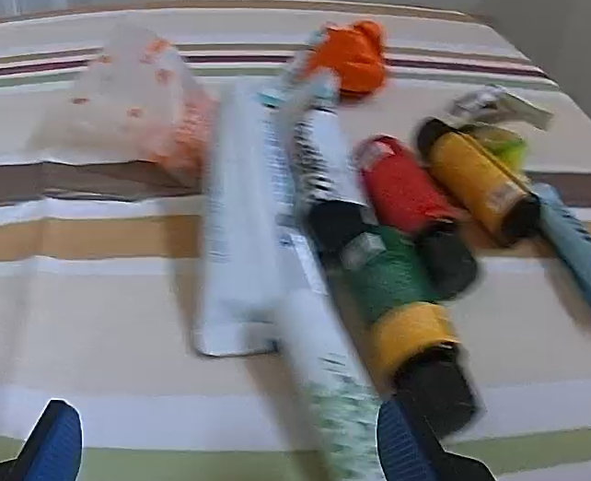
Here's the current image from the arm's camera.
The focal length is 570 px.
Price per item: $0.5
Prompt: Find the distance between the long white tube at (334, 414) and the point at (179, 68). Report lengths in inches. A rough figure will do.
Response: 6 in

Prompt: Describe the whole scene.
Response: Several tubes and cylindrical containers in white, red, green and yellow lie close together on a striped cloth. Behind them are a crumpled translucent bag with orange marks and a bright orange bundle. Two dark blue gripper fingertips show at the bottom of the view, and the picture is somewhat blurry.

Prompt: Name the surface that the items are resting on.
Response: A striped tablecloth

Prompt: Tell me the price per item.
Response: $0.5 per item

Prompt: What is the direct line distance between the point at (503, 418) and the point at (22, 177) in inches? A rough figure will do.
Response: 8 in

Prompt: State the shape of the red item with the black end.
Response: It is roughly cylindrical.

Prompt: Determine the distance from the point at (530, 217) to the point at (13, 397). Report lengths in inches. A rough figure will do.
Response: 8 in

